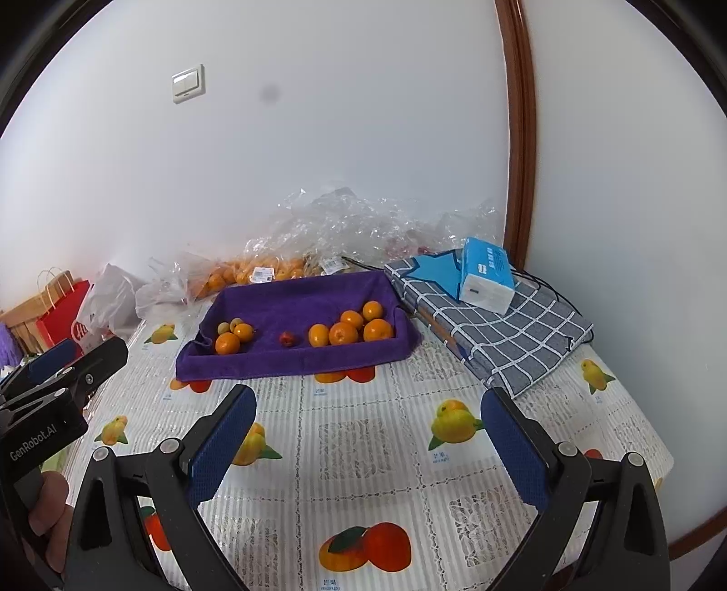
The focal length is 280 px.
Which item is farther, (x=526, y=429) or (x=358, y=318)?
(x=358, y=318)

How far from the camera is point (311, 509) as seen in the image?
0.217m

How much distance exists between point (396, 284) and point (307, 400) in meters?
0.261

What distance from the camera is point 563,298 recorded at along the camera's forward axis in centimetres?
55.3

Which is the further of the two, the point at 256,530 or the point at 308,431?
the point at 308,431

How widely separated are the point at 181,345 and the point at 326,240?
377mm

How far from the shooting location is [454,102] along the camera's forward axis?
0.509 meters

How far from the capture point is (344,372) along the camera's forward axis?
37.5 centimetres

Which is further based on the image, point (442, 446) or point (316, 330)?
point (316, 330)

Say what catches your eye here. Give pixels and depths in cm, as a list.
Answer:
- fruit-printed tablecloth (364, 437): 28.9 cm

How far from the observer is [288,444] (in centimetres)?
28.2

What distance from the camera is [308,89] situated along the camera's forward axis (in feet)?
1.528

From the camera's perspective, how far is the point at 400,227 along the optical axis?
621 mm

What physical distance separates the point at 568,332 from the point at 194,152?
0.848m

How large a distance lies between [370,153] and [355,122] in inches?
3.24

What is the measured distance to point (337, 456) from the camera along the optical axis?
0.268 m

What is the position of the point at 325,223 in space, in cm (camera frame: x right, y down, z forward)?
(-9.8, -19.5, 61.2)

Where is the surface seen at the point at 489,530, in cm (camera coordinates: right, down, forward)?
(11.3, 20.7, 18.3)
